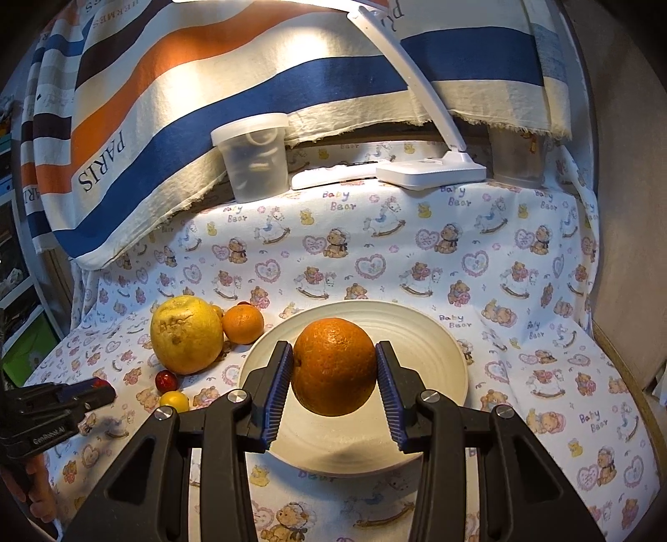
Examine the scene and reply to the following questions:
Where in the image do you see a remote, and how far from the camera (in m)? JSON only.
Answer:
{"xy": [334, 177], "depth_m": 0.309}

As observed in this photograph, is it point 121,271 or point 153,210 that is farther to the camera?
point 121,271

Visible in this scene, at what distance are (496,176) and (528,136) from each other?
77 mm

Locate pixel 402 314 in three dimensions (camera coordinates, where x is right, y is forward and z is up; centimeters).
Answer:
(7.2, 26.0, -3.5)

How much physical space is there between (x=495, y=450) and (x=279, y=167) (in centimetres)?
33.5

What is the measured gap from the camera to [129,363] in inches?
10.14

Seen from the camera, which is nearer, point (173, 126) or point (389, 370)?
point (389, 370)

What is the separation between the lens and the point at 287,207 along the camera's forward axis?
28.2 cm

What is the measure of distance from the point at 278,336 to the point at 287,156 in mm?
279

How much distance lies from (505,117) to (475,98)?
37 millimetres

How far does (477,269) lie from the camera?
280 mm

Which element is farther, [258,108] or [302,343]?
[258,108]

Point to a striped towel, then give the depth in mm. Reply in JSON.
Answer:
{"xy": [209, 92], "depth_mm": 251}

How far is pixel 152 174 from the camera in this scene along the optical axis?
9.89 inches

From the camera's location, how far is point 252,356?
8.96 inches

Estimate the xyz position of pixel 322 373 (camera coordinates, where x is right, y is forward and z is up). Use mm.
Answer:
(-5, 101, -38)

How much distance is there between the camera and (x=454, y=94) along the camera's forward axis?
0.20 meters

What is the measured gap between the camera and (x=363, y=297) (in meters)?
0.32

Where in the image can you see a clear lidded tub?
(254, 156)

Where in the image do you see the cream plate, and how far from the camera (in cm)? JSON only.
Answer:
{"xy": [421, 338], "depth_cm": 23.7}

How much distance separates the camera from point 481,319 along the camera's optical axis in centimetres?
27.1
